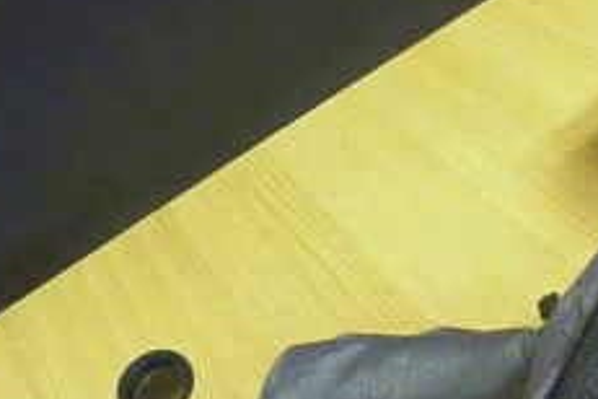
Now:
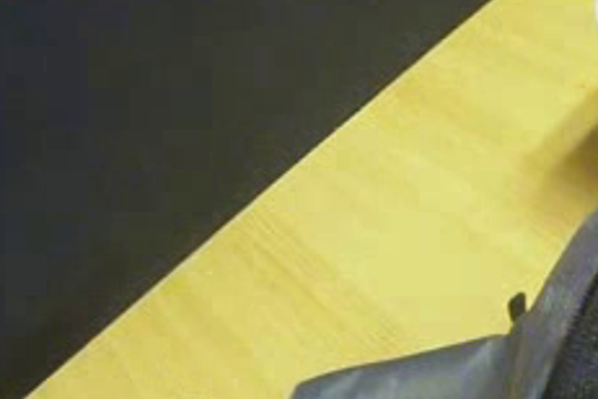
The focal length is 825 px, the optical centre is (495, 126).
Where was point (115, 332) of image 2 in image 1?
[92, 263]
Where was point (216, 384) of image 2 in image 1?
[194, 331]
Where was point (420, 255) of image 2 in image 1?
[429, 221]
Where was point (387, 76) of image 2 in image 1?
[414, 35]
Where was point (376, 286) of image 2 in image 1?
[378, 246]
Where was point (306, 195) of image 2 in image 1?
[314, 146]
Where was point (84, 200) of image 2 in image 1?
[85, 120]
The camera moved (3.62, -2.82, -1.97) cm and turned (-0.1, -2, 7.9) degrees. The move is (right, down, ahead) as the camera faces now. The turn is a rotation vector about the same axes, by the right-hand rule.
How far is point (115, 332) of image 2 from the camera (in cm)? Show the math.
Match in image 1: (92, 263)
Lens distortion: too large to triangulate
Estimated depth ≈ 57.5 cm
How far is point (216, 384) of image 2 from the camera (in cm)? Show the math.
Match in image 1: (194, 331)
Lens distortion: too large to triangulate
Estimated depth ≈ 52.5 cm
